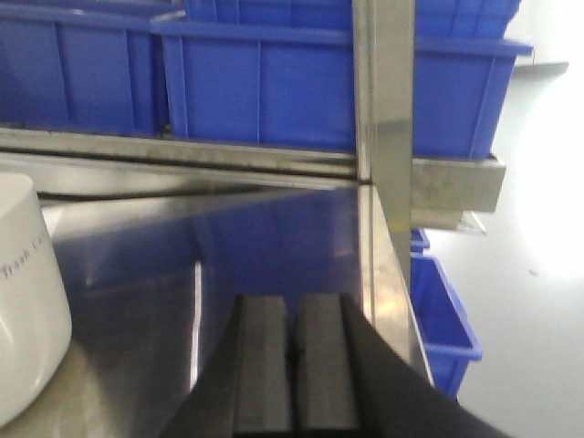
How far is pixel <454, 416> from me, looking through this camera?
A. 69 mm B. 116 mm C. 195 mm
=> A.
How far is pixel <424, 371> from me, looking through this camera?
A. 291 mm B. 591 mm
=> A.
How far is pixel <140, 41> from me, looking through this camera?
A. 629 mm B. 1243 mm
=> A.
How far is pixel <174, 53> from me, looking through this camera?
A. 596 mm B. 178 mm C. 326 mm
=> A.
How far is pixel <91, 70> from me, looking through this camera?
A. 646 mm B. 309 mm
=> A.
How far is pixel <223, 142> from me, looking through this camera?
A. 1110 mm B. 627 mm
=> B.
